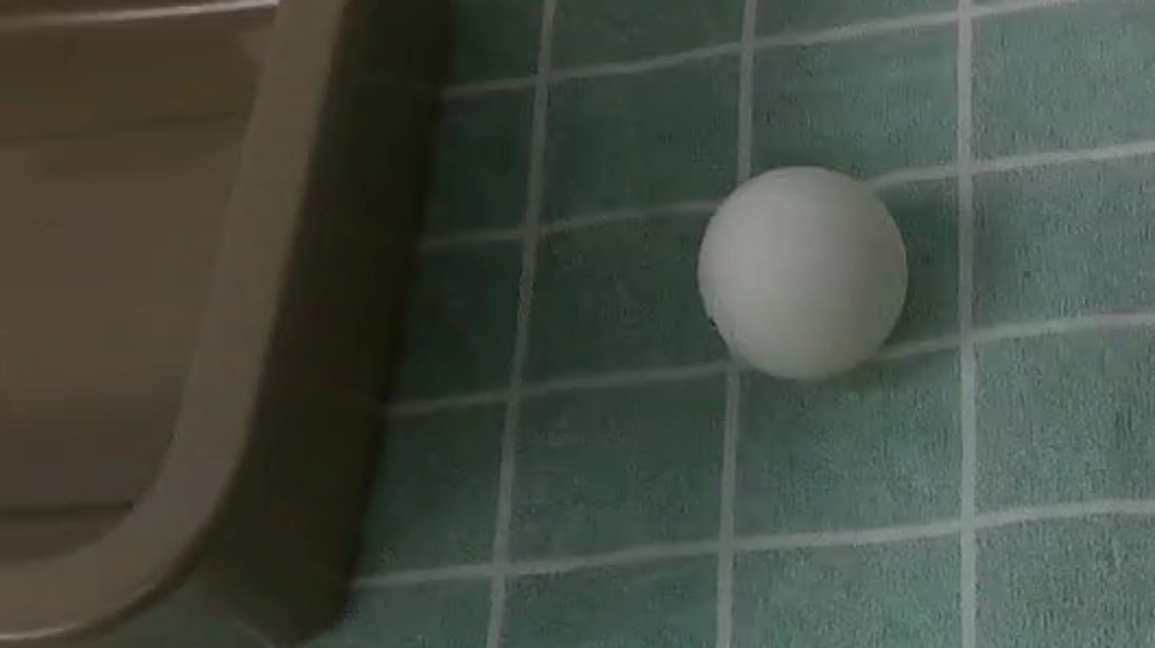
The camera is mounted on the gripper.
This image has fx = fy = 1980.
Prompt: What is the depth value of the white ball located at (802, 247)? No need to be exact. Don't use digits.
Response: Thirty-seven centimetres

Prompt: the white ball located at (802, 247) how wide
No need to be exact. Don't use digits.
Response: Four centimetres

